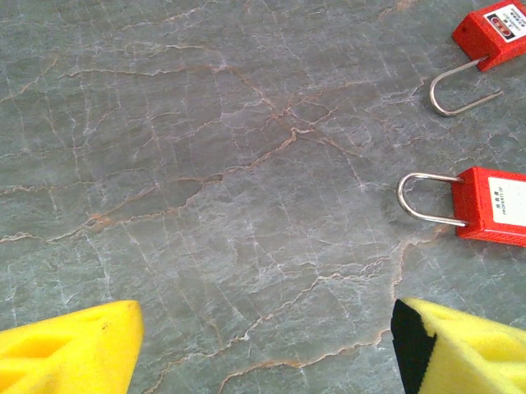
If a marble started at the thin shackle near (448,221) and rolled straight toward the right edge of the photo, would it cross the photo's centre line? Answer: no
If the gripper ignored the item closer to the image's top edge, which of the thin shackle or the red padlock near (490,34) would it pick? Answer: the thin shackle
